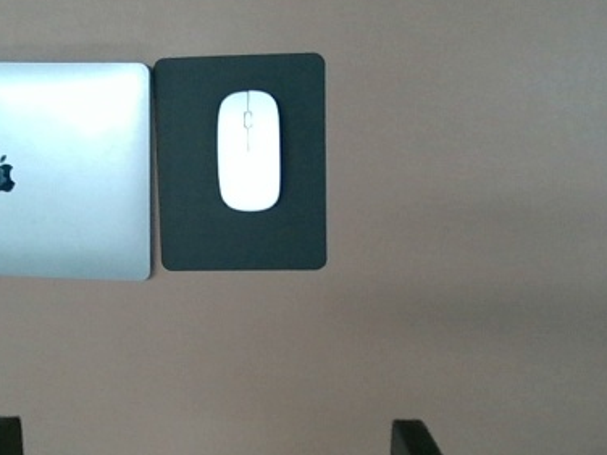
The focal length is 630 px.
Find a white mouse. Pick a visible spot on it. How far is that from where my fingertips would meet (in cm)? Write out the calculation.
Where the fingertips would meet: pixel (206, 451), depth ≈ 16.4 cm
White mouse: pixel (249, 115), depth ≈ 58.7 cm
Ahead = object depth - fingertip depth = 58.7 - 16.4 = 42.3 cm
Right of the fingertips ≈ 1.4 cm
Down from the fingertips ≈ -15.6 cm
Straight-line distance = √(ahead² + right² + down²) = √(42.3² + 1.4² + (-15.6)²) = 45.1 cm
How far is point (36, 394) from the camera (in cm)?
65.5
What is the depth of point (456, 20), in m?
0.578
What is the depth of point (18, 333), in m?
0.647
